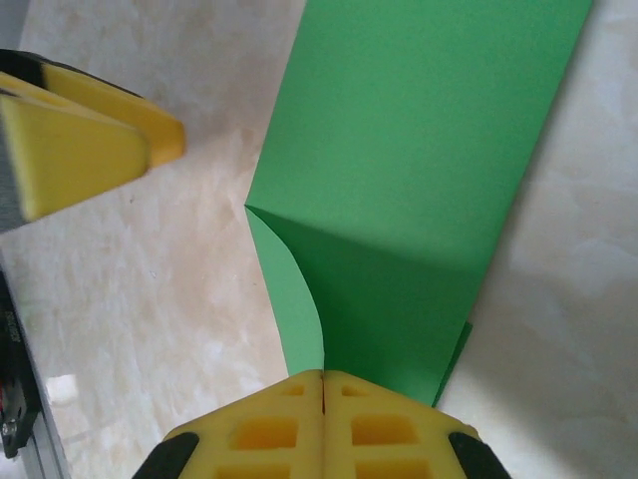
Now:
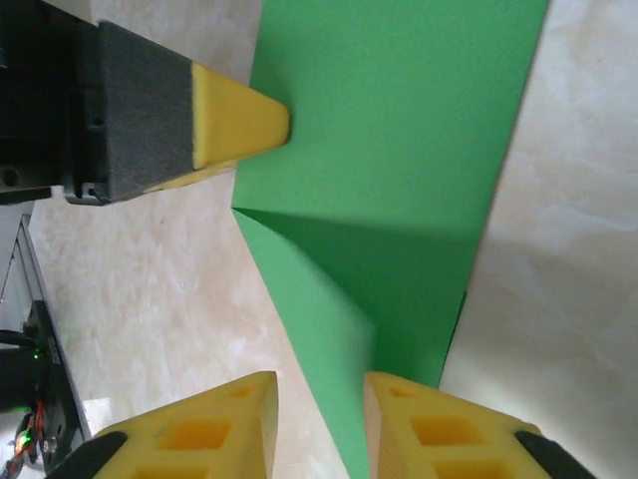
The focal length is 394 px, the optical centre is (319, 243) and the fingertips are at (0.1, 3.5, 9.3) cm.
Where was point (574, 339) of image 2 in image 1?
[603, 396]
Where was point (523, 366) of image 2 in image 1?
[539, 416]
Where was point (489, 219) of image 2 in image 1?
[512, 246]
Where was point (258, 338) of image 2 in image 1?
[237, 344]
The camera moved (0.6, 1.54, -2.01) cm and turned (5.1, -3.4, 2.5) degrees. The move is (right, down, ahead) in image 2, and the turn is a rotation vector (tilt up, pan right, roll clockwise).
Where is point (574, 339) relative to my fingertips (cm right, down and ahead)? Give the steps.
Same point in image 1: (603, 396)
Lens distortion: small
Without the rotation = (603, 396) rotated by (-5.1, 3.4, -2.5) degrees = (661, 432)
Shift in y = 432 - 339 = 93 px
Pixels from centre = 432 - 243 = 189 px
Depth = (focal length · move down - pixels from centre · move ahead) / shift = (394 · 1.54 - 189 · (-2.01)) / 93 = (606.76 - (-379.89)) / 93 = 986.65 / 93 = 10.6 cm
Right of the camera = (x - centre x) · depth / focal length = (574 - 319) · 10.6 / 394 = 6.9 cm
Down from the camera = (y - centre y) · depth / focal length = (339 - 243) · 10.6 / 394 = 2.6 cm
Offset = (right, down, depth) - fingertips = (6.9, 2.6, 10.6) - (0.1, 3.5, 9.3) = (6.8, -0.9, 1.3) cm
Between the fingers? no
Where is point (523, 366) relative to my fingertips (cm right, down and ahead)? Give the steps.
Same point in image 1: (539, 416)
Lens distortion: small
Without the rotation = (539, 416) rotated by (-5.1, 3.4, -2.5) degrees = (591, 456)
Shift in y = 456 - 366 = 90 px
Pixels from centre = 456 - 243 = 213 px
Depth = (focal length · move down - pixels from centre · move ahead) / shift = (394 · 1.54 - 213 · (-2.01)) / 90 = (606.76 - (-428.13)) / 90 = 1034.89 / 90 = 11.5 cm
Right of the camera = (x - centre x) · depth / focal length = (523 - 319) · 11.5 / 394 = 6.0 cm
Down from the camera = (y - centre y) · depth / focal length = (366 - 243) · 11.5 / 394 = 3.6 cm
Offset = (right, down, depth) - fingertips = (6.0, 3.6, 11.5) - (0.1, 3.5, 9.3) = (5.9, 0.1, 2.2) cm
Between the fingers? no
